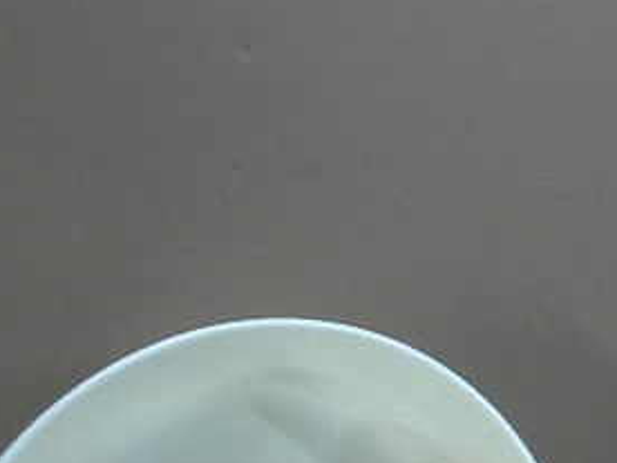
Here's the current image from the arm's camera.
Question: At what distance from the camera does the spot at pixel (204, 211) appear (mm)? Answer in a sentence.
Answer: The spot at pixel (204, 211) sits 254 mm from the camera.

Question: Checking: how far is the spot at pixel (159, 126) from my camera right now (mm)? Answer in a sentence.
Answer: The camera depth at the spot at pixel (159, 126) is 255 mm.

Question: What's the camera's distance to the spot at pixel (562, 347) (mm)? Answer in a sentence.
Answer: The spot at pixel (562, 347) appears at a camera distance of 264 mm.

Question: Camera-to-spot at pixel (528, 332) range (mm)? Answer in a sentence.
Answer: From where the picture was taken, the spot at pixel (528, 332) is about 264 mm away.

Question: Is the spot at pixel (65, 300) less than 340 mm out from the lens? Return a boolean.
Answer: true

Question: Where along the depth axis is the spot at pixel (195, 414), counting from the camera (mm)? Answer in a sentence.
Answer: The spot at pixel (195, 414) has a depth from the camera of 239 mm.

